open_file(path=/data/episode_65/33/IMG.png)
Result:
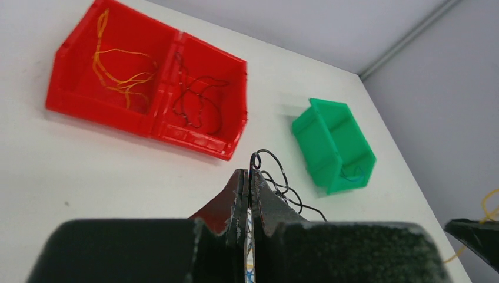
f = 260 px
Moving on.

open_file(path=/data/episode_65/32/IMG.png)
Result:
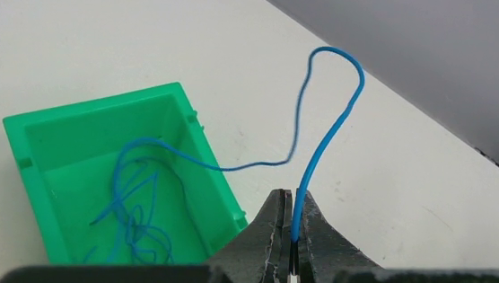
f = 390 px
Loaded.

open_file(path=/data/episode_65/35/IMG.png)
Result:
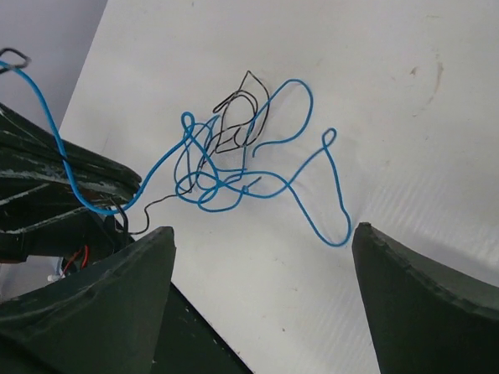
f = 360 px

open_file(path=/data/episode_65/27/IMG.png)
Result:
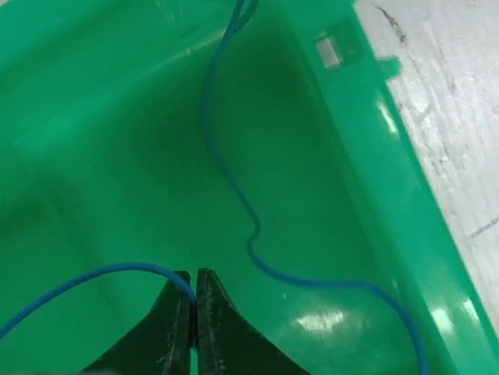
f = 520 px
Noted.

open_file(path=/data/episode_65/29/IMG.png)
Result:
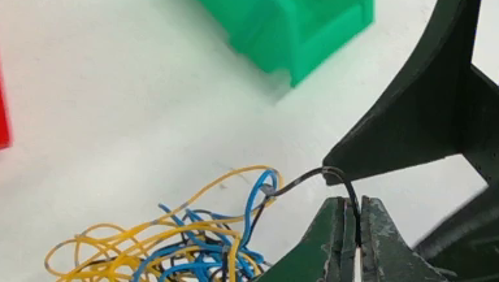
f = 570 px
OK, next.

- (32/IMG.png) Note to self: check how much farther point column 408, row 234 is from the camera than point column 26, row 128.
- 5.5 in
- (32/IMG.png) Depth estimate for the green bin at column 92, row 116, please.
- 11.4 in
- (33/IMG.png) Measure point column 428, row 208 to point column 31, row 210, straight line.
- 31.9 in
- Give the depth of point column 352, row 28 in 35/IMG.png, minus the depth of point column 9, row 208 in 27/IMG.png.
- 4.1 in
